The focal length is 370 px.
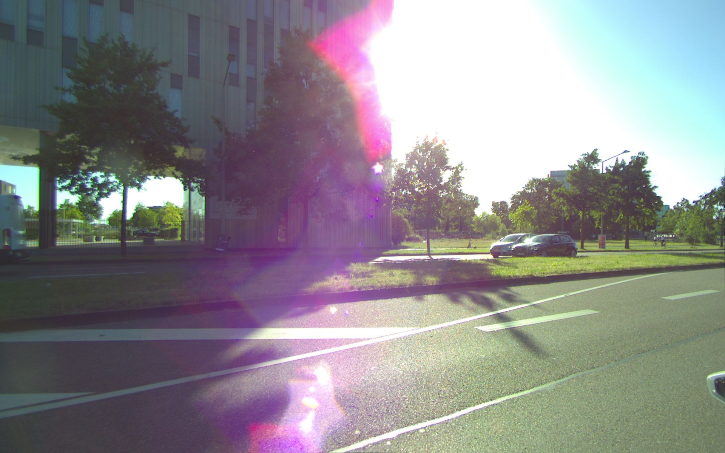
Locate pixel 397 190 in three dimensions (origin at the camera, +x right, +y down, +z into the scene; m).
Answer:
(2.22, -2.62, 25.86)

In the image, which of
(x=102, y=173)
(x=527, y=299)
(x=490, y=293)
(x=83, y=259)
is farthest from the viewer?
(x=102, y=173)

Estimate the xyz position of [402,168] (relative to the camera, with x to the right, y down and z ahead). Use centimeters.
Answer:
(265, -418, 2673)

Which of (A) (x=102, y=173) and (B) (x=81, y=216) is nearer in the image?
(A) (x=102, y=173)

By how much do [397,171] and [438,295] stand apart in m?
19.9

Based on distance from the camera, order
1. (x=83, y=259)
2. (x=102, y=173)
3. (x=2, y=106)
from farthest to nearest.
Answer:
(x=2, y=106) → (x=102, y=173) → (x=83, y=259)

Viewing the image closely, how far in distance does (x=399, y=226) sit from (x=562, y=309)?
3465 centimetres

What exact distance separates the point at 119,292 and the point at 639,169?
5136 cm

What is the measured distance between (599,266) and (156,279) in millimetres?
13431

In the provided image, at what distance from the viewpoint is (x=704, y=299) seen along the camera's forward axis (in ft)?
26.2

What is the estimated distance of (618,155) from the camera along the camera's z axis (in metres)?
44.2

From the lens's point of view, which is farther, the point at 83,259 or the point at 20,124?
the point at 20,124

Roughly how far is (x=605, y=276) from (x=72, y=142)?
22480 mm

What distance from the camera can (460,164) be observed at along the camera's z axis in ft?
97.3

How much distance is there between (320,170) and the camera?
2758cm

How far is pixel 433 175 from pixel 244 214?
14510 mm

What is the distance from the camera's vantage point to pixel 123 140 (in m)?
16.6

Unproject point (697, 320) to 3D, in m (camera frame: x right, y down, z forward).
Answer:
(5.50, 1.45, 6.16)

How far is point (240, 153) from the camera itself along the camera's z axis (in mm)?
19893

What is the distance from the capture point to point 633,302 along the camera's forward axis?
25.0 ft

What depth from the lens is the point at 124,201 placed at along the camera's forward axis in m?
18.7

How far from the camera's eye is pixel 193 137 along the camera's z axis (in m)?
21.6

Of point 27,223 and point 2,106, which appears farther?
point 2,106
